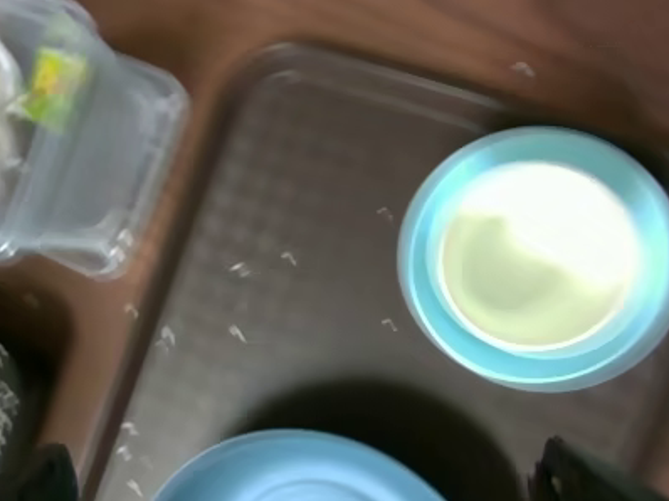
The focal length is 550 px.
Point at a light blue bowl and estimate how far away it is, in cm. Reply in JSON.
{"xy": [426, 306], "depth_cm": 26.6}
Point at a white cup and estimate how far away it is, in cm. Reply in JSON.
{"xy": [537, 254], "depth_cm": 29.1}
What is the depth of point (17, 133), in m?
0.361
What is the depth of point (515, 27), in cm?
30.5
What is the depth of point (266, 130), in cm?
33.8
